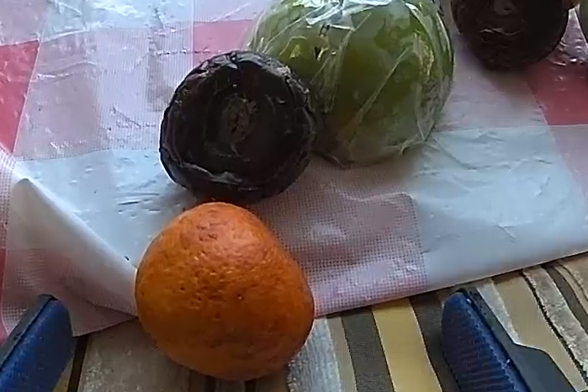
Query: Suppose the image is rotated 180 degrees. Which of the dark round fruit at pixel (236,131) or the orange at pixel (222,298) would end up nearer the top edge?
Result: the orange
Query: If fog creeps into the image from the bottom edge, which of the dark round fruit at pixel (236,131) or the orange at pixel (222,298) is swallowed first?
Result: the orange
